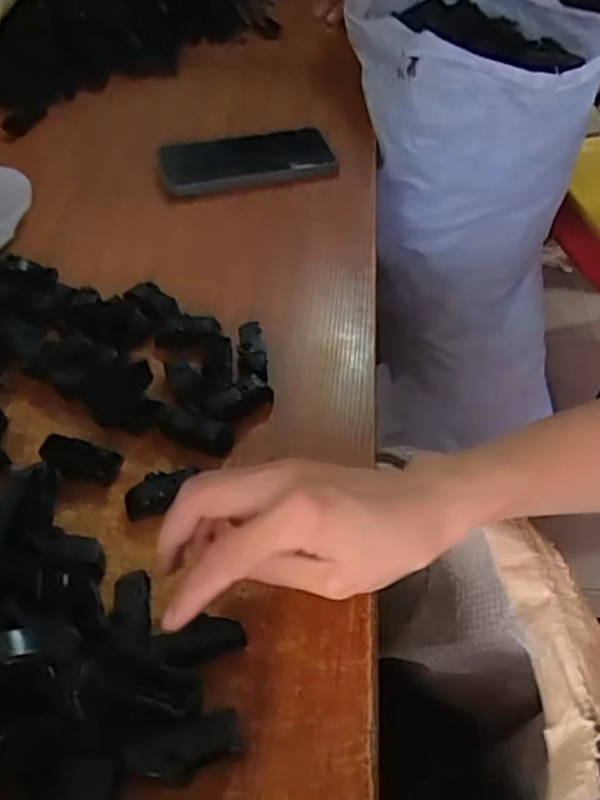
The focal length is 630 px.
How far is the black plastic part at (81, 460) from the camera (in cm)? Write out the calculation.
Edges: (39, 447), (119, 473)
Real span ≈ 5.0 cm
Span in the image = √((119 - 39)² + (473 - 447)²) = 84 px
Distance from the camera = focal length · real span / span in the image = 630 · 5.0 / 84 = 37.5 cm
